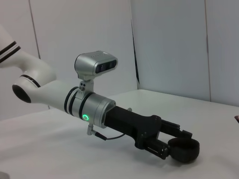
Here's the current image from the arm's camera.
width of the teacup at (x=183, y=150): 2.0 inches
